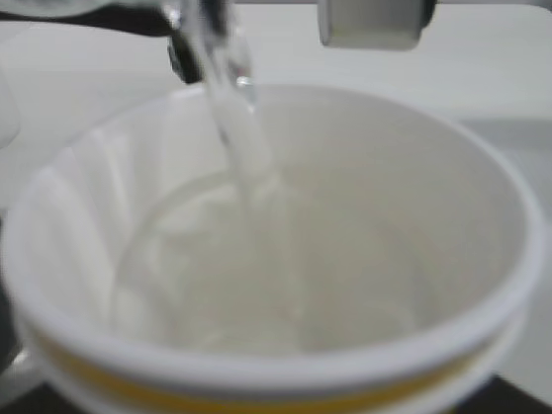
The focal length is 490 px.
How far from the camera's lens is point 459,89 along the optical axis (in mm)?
361

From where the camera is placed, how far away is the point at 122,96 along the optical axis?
1.246 feet

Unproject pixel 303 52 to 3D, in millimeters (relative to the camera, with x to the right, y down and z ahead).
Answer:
(25, -139, 432)

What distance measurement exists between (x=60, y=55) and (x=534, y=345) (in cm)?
44.3

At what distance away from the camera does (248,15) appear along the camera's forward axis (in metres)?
0.519

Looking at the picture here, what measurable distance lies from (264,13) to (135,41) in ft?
0.476

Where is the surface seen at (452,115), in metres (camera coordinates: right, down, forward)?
(0.119, -0.063, 0.332)

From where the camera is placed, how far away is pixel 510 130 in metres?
0.313

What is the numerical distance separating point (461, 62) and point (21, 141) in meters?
0.340

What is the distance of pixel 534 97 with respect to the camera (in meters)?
0.345

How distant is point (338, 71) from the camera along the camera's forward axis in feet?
1.308

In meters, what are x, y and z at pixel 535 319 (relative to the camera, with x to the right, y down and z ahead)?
(0.103, 0.044, 0.201)

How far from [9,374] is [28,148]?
0.604ft

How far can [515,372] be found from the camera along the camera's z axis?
0.184 m

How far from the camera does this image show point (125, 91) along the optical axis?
15.19 inches

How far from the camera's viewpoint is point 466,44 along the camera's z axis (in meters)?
0.424

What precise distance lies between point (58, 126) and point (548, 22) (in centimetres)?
43.9

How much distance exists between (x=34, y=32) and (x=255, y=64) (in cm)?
26.5
